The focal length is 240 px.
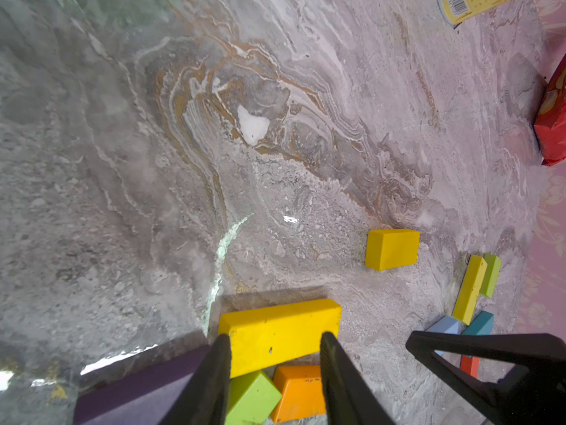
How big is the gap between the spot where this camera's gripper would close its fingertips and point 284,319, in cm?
5.5

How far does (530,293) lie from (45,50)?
35.22 inches

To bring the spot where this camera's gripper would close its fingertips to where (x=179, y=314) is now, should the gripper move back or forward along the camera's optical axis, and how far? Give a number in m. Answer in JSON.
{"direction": "forward", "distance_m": 0.030}

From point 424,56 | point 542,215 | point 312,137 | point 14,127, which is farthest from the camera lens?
point 542,215

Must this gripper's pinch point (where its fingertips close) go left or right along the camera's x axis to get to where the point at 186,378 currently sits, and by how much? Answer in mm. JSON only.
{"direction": "left", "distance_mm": 44}

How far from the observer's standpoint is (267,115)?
141 millimetres

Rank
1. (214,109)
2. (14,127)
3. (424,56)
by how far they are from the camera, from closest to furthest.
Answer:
1. (14,127)
2. (214,109)
3. (424,56)

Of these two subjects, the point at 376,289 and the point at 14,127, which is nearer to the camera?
the point at 14,127

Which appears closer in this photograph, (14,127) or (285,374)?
(14,127)

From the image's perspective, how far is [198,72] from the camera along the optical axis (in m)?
0.117

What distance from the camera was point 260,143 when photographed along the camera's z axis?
14.1 centimetres

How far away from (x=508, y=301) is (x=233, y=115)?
2.157 feet

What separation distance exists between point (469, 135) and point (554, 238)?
0.506 metres

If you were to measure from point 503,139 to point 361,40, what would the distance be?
34.5 centimetres

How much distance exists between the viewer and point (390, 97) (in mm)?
206

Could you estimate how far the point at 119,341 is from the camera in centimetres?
11.2

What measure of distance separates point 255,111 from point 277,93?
0.019 meters

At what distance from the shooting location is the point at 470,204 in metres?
0.334

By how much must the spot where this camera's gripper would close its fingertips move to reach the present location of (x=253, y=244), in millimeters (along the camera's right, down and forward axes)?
(-16, -31, 51)

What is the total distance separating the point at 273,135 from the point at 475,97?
30.4cm

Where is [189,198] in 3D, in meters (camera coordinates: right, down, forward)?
(-0.049, -0.007, 0.122)

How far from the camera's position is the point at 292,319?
0.153 metres

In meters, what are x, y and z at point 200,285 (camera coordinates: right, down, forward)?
(-0.046, 0.038, 0.131)

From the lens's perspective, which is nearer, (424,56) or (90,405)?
(90,405)

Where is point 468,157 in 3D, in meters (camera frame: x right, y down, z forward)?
(0.237, -0.066, 0.312)

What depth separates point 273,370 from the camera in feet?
0.558

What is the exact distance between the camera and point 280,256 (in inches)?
6.30
